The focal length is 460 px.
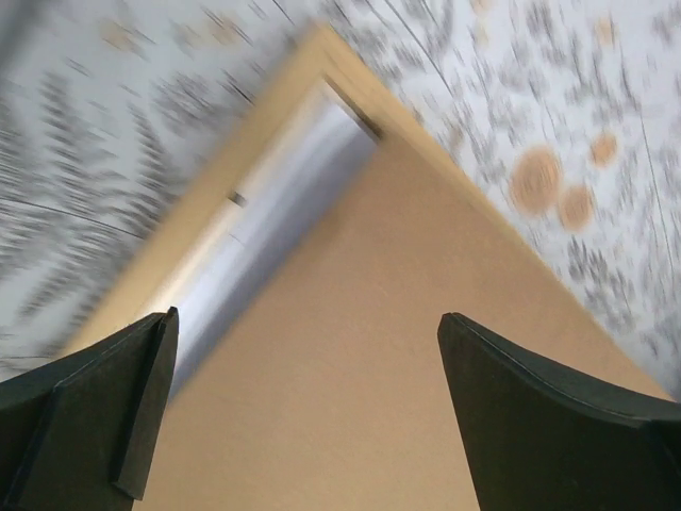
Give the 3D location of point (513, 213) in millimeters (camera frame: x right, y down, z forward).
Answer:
(101, -25, 274)

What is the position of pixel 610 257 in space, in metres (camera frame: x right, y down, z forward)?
(0.183, 0.001, 0.320)

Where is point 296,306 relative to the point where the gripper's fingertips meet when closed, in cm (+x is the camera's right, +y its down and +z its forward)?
(-1.2, 0.5, 8.1)

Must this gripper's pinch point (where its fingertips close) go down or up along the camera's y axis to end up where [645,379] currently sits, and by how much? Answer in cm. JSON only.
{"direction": "down", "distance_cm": 7.6}

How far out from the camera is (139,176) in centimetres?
18.6

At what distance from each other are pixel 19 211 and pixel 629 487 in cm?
20.3

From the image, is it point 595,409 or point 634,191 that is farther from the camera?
point 634,191

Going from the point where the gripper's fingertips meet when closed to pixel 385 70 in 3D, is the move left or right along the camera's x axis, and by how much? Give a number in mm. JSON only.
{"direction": "right", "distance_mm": 32}

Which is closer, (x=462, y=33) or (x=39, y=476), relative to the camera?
(x=39, y=476)

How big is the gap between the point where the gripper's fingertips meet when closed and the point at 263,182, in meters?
0.083

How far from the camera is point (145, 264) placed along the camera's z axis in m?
0.195

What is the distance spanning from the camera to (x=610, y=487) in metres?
0.066

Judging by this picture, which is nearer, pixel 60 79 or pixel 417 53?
pixel 60 79

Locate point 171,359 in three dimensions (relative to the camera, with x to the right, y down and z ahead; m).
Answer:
(-0.053, 0.033, 0.140)

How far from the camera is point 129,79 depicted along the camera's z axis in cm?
17.5

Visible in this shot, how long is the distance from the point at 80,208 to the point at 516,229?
0.762 feet

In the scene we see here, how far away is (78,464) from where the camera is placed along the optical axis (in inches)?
3.24

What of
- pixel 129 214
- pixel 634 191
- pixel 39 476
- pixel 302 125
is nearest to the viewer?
pixel 39 476

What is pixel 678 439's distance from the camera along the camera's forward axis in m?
0.055

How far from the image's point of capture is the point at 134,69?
0.575 ft

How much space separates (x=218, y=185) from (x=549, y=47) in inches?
7.63

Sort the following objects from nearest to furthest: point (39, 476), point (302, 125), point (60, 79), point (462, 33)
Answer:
point (39, 476) < point (60, 79) < point (302, 125) < point (462, 33)

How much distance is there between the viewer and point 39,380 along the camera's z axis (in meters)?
0.083

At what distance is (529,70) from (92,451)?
264 millimetres

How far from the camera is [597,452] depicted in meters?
0.069

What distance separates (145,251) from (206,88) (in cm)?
7.4

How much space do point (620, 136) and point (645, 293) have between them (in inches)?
4.92
